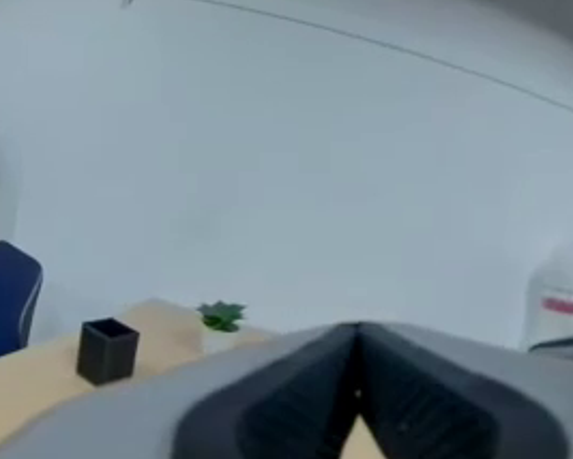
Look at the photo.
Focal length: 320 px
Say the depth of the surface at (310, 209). 1334 millimetres.
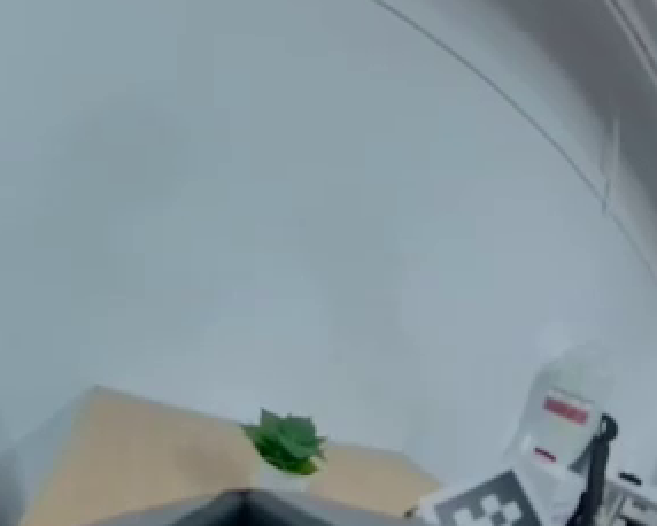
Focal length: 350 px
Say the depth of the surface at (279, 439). 494 millimetres.
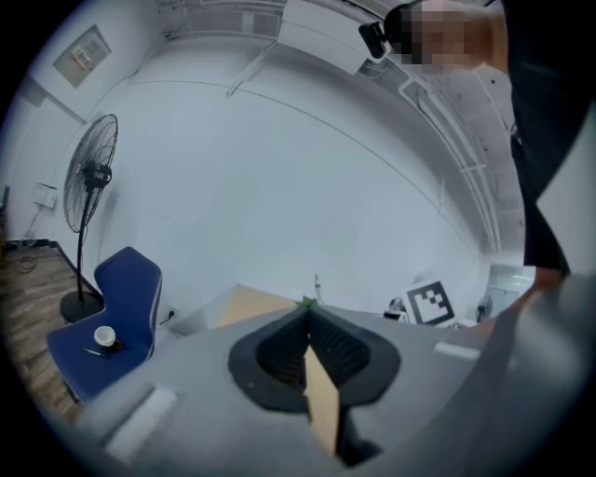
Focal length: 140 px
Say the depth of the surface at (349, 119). 1056 millimetres.
